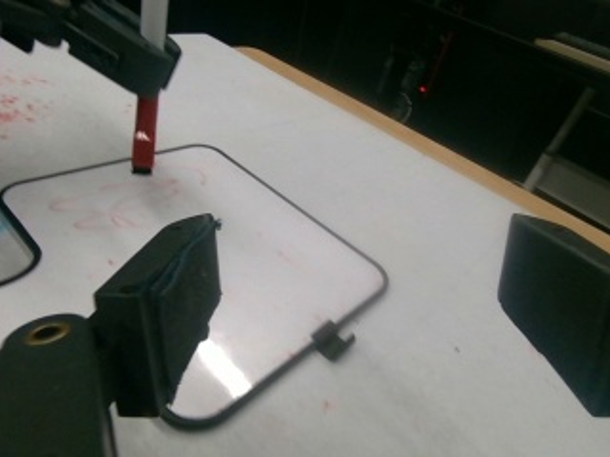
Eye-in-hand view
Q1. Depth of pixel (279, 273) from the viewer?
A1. Approximately 25.1 centimeters.

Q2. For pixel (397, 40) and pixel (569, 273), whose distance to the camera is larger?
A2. Pixel (397, 40).

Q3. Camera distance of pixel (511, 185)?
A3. Approximately 47.6 centimeters.

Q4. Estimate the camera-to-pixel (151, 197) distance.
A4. Approximately 28.5 centimeters.

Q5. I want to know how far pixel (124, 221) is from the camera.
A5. Approximately 26.0 centimeters.

